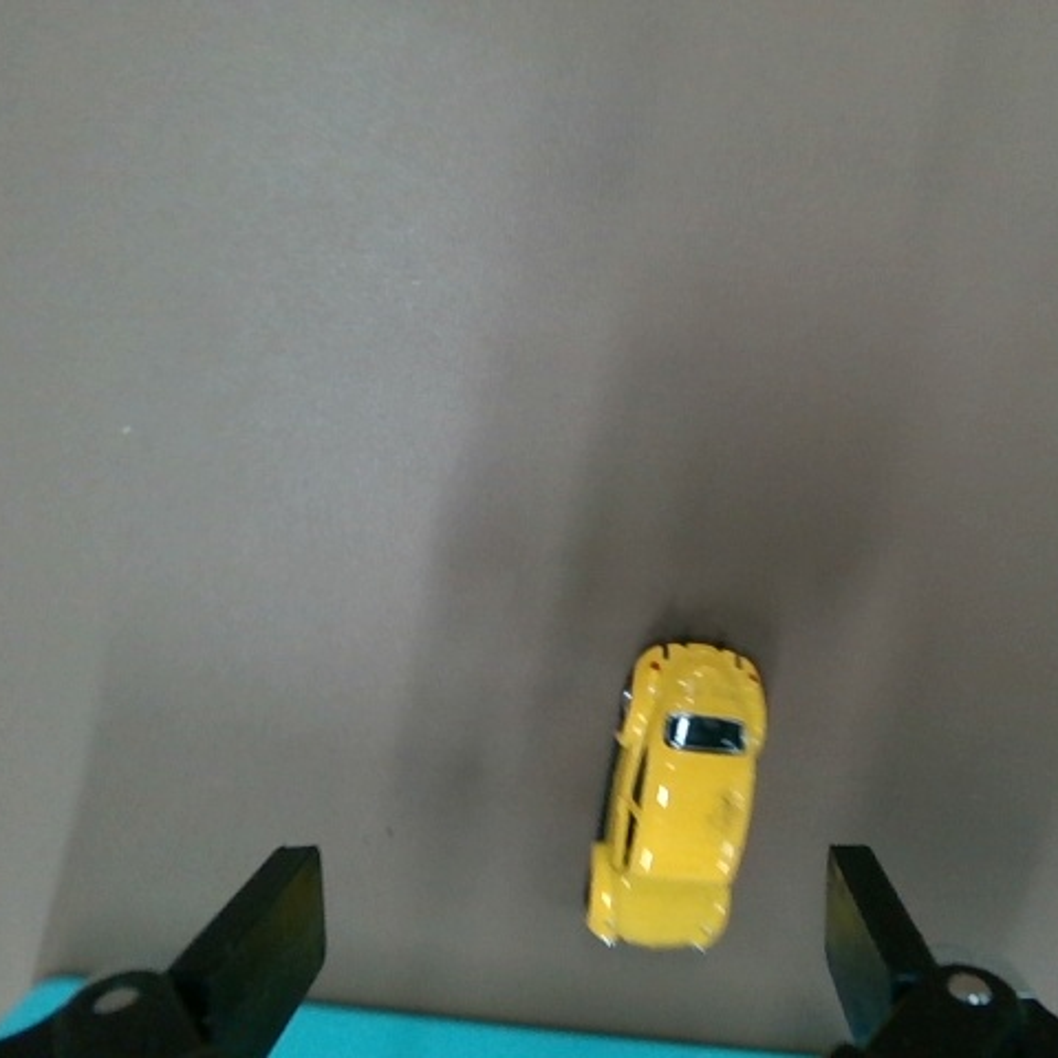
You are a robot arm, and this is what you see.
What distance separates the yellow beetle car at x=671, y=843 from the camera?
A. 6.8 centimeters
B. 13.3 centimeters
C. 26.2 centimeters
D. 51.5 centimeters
C
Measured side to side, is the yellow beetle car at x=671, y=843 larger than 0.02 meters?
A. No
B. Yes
B
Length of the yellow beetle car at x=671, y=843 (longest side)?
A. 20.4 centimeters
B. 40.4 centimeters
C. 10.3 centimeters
C
